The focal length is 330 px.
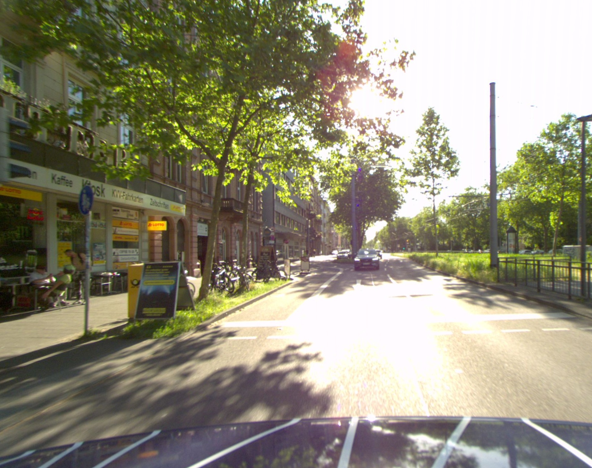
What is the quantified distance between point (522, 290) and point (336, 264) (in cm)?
2589

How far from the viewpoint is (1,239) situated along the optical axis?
17.0 metres

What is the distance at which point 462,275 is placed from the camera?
15.0 m

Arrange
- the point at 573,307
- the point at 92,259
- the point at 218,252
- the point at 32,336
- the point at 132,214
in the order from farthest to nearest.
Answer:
the point at 218,252, the point at 132,214, the point at 92,259, the point at 32,336, the point at 573,307

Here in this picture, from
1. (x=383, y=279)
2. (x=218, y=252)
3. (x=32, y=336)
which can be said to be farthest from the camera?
(x=218, y=252)

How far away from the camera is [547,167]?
76.6 ft

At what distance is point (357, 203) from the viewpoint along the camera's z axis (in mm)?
42184

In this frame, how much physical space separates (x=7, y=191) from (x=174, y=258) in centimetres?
1490

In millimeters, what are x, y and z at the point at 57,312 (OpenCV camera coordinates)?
(-6201, 2137, 10057)

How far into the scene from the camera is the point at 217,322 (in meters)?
8.00

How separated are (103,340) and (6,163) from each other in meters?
4.38

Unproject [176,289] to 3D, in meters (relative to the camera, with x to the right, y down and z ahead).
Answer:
(-2.50, 1.22, 7.75)

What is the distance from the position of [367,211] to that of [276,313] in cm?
3442

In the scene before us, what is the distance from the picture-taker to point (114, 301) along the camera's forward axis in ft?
40.9

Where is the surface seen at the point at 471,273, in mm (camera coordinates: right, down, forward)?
(8913, 1969, 15409)

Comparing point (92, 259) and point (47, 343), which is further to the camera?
point (92, 259)

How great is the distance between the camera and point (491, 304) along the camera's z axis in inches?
364

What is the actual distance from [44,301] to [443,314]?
10405 millimetres

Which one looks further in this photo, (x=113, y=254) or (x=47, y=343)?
(x=113, y=254)

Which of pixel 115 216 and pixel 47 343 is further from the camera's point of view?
pixel 115 216

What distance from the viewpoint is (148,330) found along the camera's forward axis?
25.0 ft

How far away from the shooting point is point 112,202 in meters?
11.9

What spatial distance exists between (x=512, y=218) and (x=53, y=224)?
166ft
